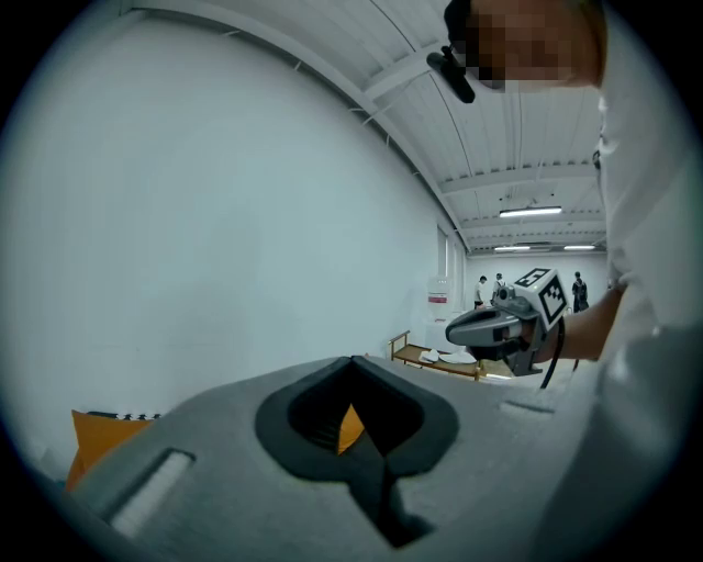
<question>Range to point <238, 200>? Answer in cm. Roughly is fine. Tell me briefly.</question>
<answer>Around 60 centimeters.</answer>
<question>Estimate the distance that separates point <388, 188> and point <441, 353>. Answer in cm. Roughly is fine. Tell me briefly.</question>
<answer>Straight line: 157 centimeters.</answer>
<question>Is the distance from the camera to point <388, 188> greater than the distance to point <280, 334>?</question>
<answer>yes</answer>
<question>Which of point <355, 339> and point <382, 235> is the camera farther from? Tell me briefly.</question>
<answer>Looks like point <382, 235>.</answer>
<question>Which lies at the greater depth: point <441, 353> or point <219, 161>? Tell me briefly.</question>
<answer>Point <441, 353> is farther.</answer>
